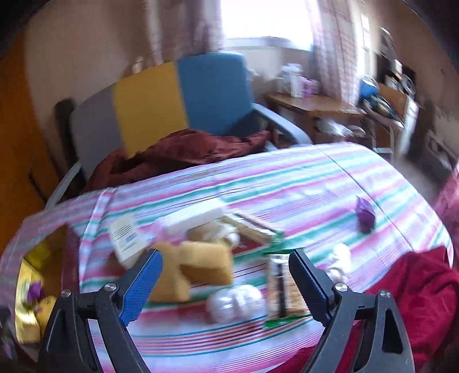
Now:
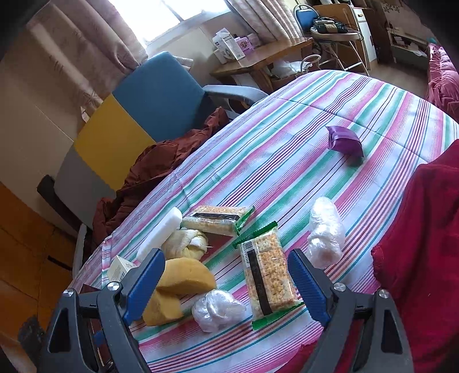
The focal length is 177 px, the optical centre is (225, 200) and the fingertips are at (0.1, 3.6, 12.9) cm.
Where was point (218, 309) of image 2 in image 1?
[243, 302]
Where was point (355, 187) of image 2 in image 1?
[360, 247]
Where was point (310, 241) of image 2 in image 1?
[329, 270]
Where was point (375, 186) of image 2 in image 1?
[374, 252]
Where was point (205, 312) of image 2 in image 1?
[227, 302]
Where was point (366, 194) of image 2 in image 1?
[367, 255]
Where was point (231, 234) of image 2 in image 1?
[263, 243]
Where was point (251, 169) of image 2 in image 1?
[288, 199]
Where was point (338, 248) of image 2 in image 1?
[347, 280]
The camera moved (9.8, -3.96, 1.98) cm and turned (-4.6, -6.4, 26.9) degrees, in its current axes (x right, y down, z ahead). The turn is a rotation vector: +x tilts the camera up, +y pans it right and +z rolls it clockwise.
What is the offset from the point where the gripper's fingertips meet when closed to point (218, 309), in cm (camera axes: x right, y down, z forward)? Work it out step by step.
In image 1: (243, 302)
Lens distortion: too large to triangulate
Estimated depth: about 16.2 cm
Right of the camera: about -0.7 cm
Down from the camera: about 11.6 cm
From the fingertips = (right, down, depth) - fingertips = (-0.7, 11.6, 16.2) - (0.1, 3.6, 12.9) = (-0.8, 8.0, 3.3) cm
Between the fingers? no
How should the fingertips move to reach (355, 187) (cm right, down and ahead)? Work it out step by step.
In image 1: (360, 247)
Lens distortion: too large to triangulate
Estimated depth: about 18.6 cm
Right of the camera: about 17.0 cm
Down from the camera: about -1.7 cm
From the fingertips = (right, down, depth) - fingertips = (17.0, -1.7, 18.6) - (0.1, 3.6, 12.9) = (16.9, -5.3, 5.7) cm
Between the fingers? no
